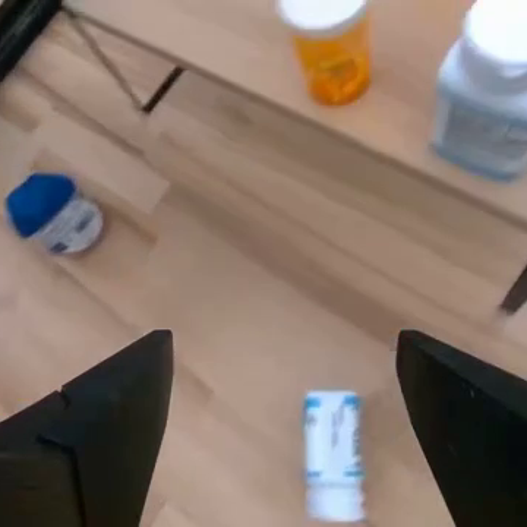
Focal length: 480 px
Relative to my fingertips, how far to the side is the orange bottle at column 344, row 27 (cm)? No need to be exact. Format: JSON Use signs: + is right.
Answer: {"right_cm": 4}
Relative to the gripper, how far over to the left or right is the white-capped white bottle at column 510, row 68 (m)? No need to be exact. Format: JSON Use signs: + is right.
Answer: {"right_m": 0.09}
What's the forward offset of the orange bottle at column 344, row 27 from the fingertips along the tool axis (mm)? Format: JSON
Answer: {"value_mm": 152}
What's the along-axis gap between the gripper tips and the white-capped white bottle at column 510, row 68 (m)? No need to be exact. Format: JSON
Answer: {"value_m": 0.09}
